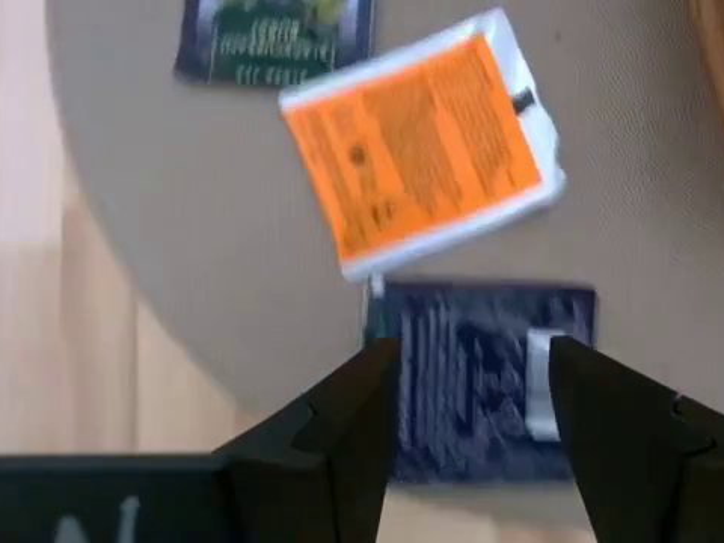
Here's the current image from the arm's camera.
If a box is put right beside the white packet at pixel x=383, y=122 on its left-hand side in the picture, is it horizontally closer to the dark blue tea packet at pixel x=255, y=42 than the white packet at pixel x=383, y=122 is?
Options: yes | no
yes
Wedging a spacer between the dark blue tea packet at pixel x=255, y=42 and the white packet at pixel x=383, y=122, should it be placed just left or right of the dark blue tea packet at pixel x=255, y=42 in the image?
Options: right | left
right
